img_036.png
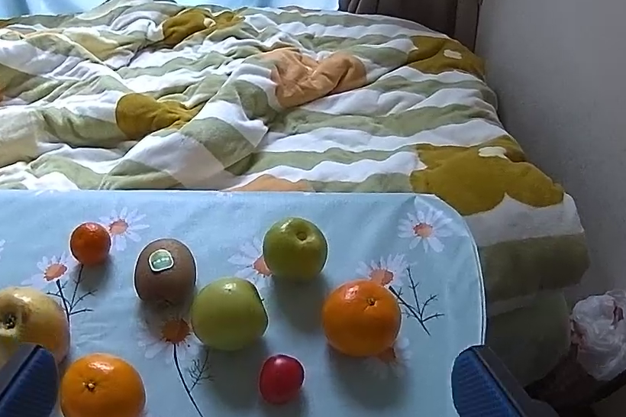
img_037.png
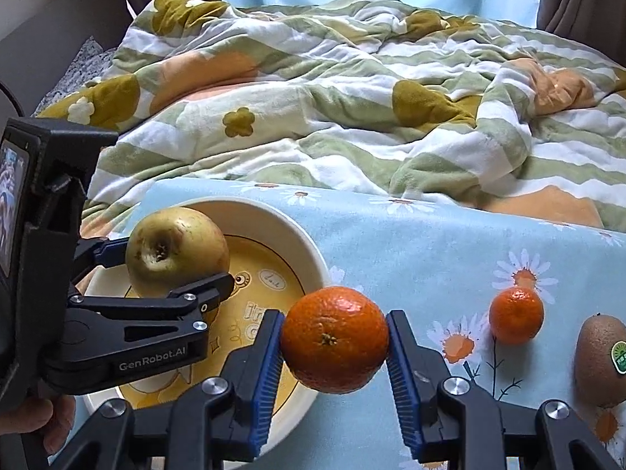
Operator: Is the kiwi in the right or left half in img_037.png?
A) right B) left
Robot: A
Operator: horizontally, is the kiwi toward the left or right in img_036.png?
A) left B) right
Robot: A
